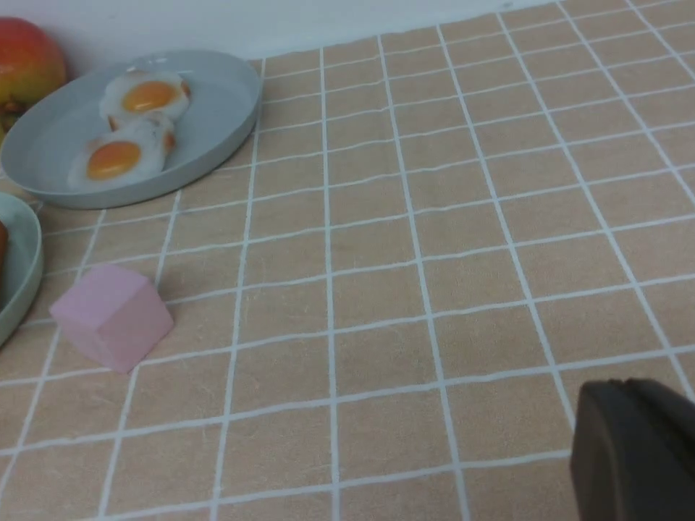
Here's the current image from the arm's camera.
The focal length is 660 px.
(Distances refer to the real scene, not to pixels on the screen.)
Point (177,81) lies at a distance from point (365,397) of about 341 mm.
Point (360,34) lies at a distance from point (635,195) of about 288 mm.
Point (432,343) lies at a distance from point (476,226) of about 83 mm.
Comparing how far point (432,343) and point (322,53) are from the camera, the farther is point (322,53).
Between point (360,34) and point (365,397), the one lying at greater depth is point (360,34).
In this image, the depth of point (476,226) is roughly 351 mm.
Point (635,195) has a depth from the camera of 346 mm.
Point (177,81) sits 521 mm from the camera.
